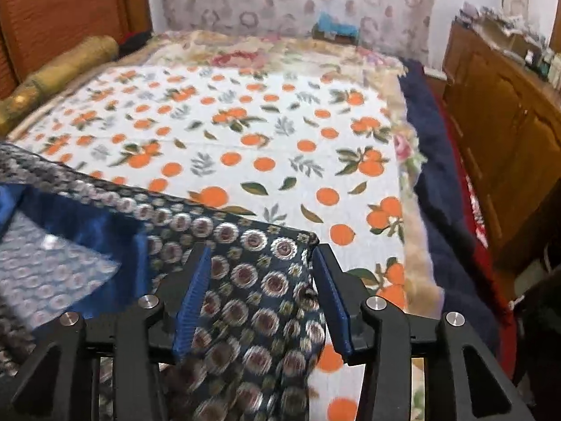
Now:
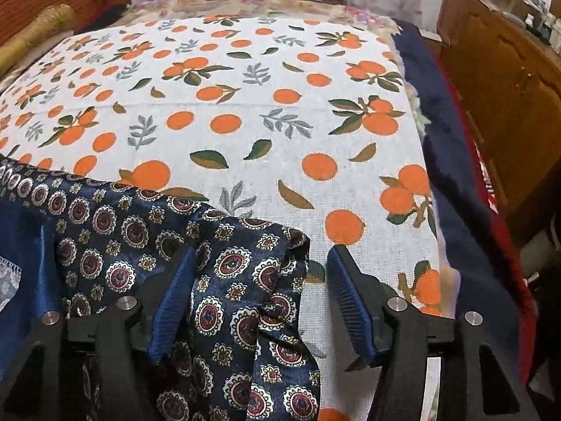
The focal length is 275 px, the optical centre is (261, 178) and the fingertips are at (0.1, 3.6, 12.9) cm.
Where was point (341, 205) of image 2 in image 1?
[340, 221]
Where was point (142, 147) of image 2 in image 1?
[204, 176]
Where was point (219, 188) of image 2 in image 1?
[262, 207]
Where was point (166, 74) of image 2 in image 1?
[215, 120]
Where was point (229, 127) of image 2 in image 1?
[267, 167]
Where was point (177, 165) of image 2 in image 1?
[232, 191]
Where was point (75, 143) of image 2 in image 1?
[145, 167]
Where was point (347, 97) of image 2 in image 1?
[349, 148]
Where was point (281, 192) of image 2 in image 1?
[302, 211]
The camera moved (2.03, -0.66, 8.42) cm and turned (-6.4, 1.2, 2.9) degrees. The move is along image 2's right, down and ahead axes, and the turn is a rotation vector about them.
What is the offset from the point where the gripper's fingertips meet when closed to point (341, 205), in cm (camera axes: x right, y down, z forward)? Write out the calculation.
Same point in image 1: (340, 221)
Lens distortion: too large to triangulate
Depth by eye ~ 14.4 cm
Right of the camera = (x - centre x) * depth / focal length = (341 - 261) * 14.4 / 275 = 4.2 cm
Down from the camera = (y - centre y) * depth / focal length = (205 - 178) * 14.4 / 275 = 1.4 cm
Offset = (right, down, depth) - fingertips = (4.2, 1.4, 14.4) - (0.1, 3.6, 12.9) = (4.1, -2.2, 1.5) cm
Between the fingers? no
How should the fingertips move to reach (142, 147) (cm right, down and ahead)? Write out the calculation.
Same point in image 1: (204, 176)
Lens distortion: too large to triangulate
Depth by eye ~ 17.5 cm
Right of the camera ~ -8.2 cm
Down from the camera ~ -2.1 cm
Offset = (right, down, depth) - fingertips = (-8.2, -2.1, 17.5) - (0.1, 3.6, 12.9) = (-8.3, -5.7, 4.6) cm
Between the fingers? no
